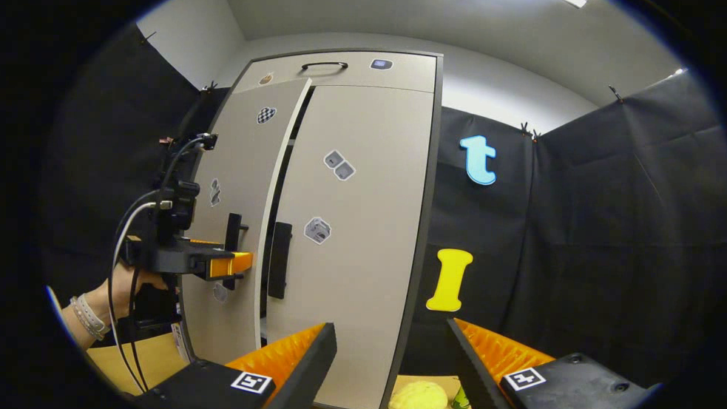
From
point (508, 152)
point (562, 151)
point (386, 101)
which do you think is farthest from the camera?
point (508, 152)

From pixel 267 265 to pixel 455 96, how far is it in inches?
53.14

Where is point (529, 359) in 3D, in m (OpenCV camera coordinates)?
(0.075, 0.080, 0.064)

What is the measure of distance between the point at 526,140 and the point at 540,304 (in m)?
0.904

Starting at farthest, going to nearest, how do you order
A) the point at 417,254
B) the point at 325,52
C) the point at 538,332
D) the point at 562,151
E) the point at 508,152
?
the point at 508,152
the point at 562,151
the point at 538,332
the point at 325,52
the point at 417,254

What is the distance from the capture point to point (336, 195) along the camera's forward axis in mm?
390

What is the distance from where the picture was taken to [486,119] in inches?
40.01

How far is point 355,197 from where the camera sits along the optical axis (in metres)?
0.385

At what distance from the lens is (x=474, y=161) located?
3.144ft

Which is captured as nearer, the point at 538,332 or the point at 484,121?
the point at 538,332

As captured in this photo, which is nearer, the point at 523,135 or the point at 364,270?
the point at 364,270

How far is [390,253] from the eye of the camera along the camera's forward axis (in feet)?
1.182

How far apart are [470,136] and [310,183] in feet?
2.977

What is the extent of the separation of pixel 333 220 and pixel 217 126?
388 millimetres

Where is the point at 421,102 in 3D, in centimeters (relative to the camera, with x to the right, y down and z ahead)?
(10.5, -22.5, 40.4)

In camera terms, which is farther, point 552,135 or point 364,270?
point 552,135

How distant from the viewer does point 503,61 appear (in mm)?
1363

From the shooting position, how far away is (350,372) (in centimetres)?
32.6

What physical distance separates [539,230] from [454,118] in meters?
0.722

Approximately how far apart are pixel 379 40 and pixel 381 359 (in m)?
2.335

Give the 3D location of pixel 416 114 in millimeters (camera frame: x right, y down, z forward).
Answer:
(93, -192, 400)

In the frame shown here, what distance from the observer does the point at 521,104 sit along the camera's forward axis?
3.926ft

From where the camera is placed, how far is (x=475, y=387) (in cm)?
6.4
